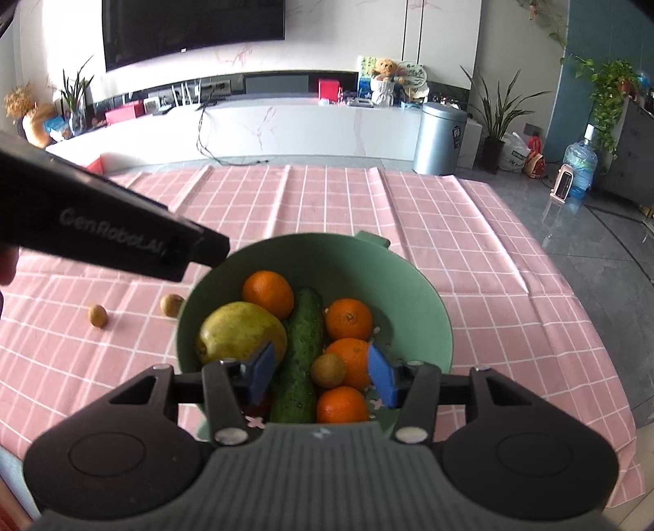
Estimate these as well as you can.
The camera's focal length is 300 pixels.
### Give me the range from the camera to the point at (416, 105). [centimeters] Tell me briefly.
In this image, the depth of the point at (416, 105) is roughly 154.9 cm.

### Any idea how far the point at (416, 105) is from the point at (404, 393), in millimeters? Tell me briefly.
Taking depth into account, the point at (416, 105) and the point at (404, 393) are 1865 mm apart.

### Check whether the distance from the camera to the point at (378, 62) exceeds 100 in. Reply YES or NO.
NO

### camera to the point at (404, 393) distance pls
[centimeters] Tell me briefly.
The point at (404, 393) lies at roughly 8.9 cm from the camera.

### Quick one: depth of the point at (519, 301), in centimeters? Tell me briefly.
The range from the camera to the point at (519, 301) is 32.4 cm.

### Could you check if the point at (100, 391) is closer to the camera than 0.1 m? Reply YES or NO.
NO

